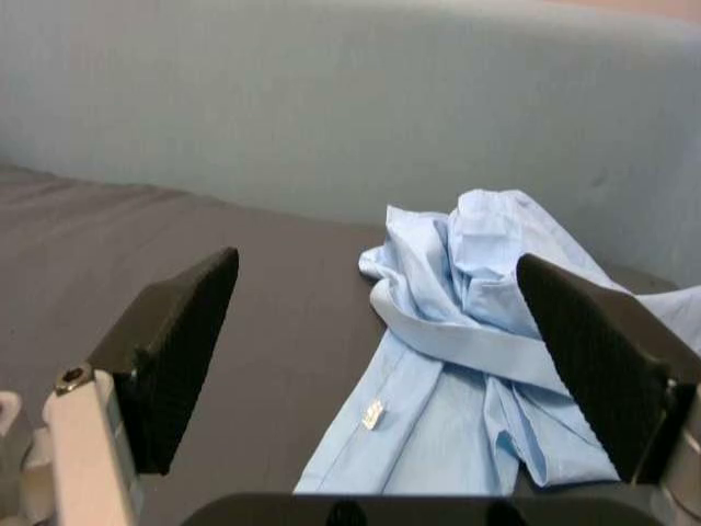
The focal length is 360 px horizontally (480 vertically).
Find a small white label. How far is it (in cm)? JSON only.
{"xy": [374, 413], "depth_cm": 37.3}
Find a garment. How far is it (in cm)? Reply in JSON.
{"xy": [471, 391], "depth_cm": 41.0}
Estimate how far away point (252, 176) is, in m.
0.79
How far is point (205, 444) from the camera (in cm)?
33.4
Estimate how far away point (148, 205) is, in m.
0.69
